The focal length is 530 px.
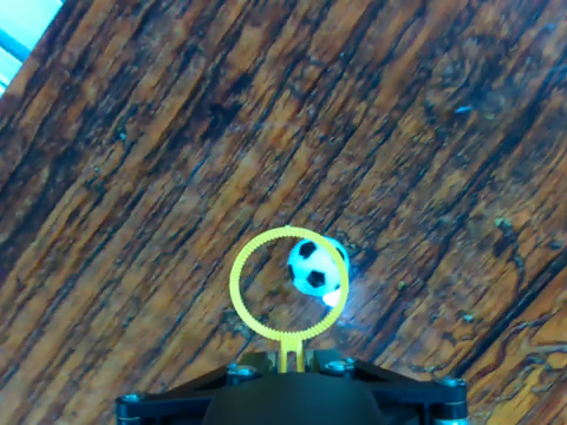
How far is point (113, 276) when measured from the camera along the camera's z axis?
31.0 centimetres

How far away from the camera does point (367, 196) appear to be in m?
0.32

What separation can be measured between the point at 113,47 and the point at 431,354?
26.2cm

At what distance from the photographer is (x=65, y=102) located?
29.6 centimetres

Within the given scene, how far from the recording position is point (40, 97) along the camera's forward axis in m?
0.29

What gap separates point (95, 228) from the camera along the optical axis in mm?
306

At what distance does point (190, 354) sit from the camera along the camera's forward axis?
12.62 inches

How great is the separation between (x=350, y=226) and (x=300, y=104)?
0.08 meters

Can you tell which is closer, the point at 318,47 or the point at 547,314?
the point at 318,47

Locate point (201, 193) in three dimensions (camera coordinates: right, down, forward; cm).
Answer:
(-4.7, -1.1, 30.9)

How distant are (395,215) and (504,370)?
128 mm

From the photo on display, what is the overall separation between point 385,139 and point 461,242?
0.08m

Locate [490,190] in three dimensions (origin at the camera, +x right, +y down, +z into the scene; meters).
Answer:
(0.128, -0.013, 0.327)

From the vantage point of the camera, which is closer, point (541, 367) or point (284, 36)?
point (284, 36)

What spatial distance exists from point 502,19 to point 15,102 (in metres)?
0.28

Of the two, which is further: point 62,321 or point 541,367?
point 541,367

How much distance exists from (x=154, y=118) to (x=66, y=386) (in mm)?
165

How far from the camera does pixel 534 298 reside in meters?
0.34

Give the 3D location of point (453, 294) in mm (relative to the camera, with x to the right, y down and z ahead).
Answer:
(106, 52, 332)

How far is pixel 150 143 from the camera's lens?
30.3cm

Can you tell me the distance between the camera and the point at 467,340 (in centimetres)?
33.7
